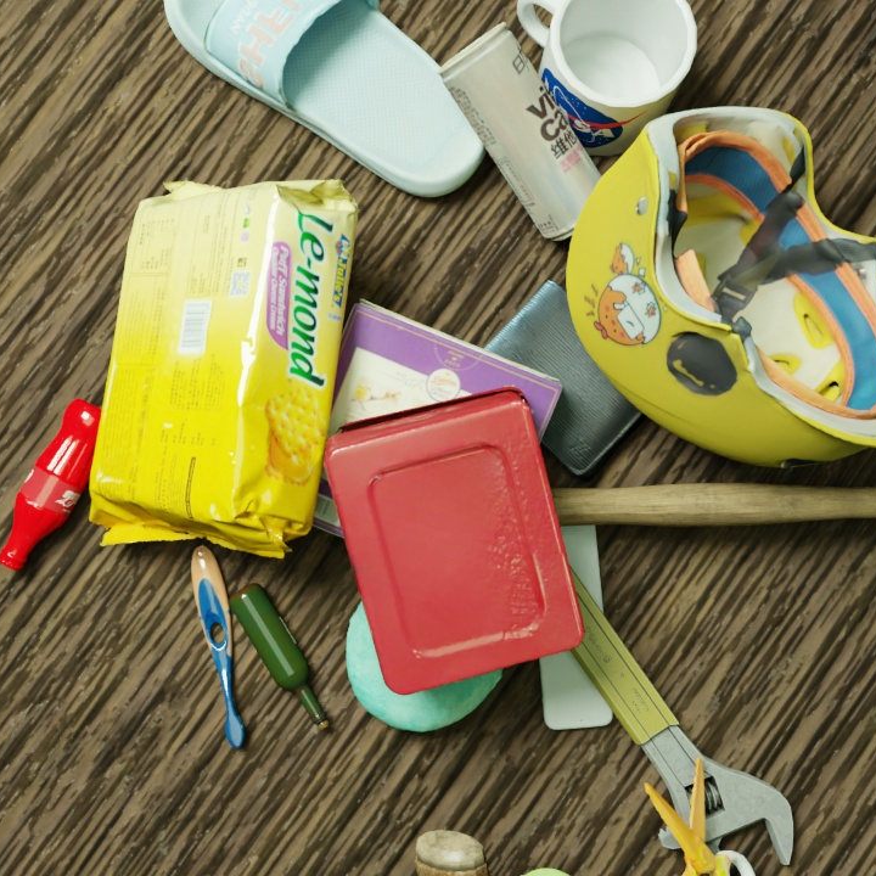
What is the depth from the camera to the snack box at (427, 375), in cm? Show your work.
Edges: (423, 324), (336, 535)
Actual size across the line of sight ≈ 14.8 cm
Size in the image = √((423 − 336)² + (535 − 324)²) = 228 px
Focal length ≈ 1120 px
Depth = focal length × actual size ÷ size in the image = 1120 × 14.8 ÷ 228 = 72.7 cm
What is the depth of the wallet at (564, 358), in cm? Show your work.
Edges: (518, 311), (607, 453)
Actual size across the line of sight ≈ 11.3 cm
Size in the image = √((607 − 518)² + (453 − 311)²) = 168 px
Depth = focal length × actual size ÷ size in the image = 1120 × 11.3 ÷ 168 = 75.3 cm
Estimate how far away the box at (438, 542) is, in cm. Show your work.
Edges: (416, 408), (488, 673)
Actual size across the line of sight ≈ 16.3 cm
Size in the image = √((488 − 416)² + (673 − 408)²) = 275 px
Depth = focal length × actual size ÷ size in the image = 1120 × 16.3 ÷ 275 = 66.4 cm
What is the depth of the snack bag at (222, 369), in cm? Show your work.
Edges: (279, 180), (226, 548)
Actual size across the line of sight ≈ 23.2 cm
Size in the image = √((279 − 226)² + (548 − 180)²) = 372 px
Depth = focal length × actual size ÷ size in the image = 1120 × 23.2 ÷ 372 = 69.8 cm
